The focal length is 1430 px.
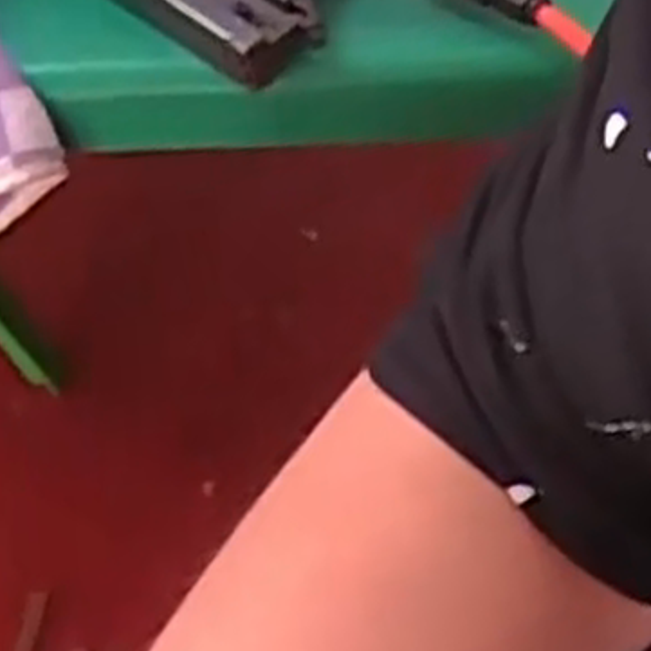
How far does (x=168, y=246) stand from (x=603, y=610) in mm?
705

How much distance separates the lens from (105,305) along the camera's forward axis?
1032mm

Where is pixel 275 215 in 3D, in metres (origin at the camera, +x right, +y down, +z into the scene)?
(-0.037, -0.080, 1.039)

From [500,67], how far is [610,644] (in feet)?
0.80

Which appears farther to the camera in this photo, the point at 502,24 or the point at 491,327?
the point at 502,24

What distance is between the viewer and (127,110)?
559 millimetres

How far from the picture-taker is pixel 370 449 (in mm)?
338

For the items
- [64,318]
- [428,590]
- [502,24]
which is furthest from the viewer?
[64,318]

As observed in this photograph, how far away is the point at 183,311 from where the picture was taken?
106.2cm

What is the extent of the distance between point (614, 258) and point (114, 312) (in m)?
0.80

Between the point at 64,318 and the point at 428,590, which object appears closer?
the point at 428,590

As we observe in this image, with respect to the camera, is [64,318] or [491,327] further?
[64,318]

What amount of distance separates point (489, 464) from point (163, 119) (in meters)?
0.28

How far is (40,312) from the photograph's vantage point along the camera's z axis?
3.305ft

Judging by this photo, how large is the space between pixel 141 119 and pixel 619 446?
12.39 inches

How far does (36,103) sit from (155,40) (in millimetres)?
52

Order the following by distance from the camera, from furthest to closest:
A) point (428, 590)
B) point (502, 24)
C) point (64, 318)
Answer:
1. point (64, 318)
2. point (502, 24)
3. point (428, 590)

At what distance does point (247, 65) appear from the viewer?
516 millimetres

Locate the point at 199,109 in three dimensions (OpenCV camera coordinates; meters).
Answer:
(-0.049, -0.084, 0.552)

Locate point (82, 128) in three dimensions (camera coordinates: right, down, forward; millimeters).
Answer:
(-97, -78, 571)

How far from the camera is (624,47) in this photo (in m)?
0.27

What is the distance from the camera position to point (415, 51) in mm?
535

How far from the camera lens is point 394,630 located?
1.015 ft
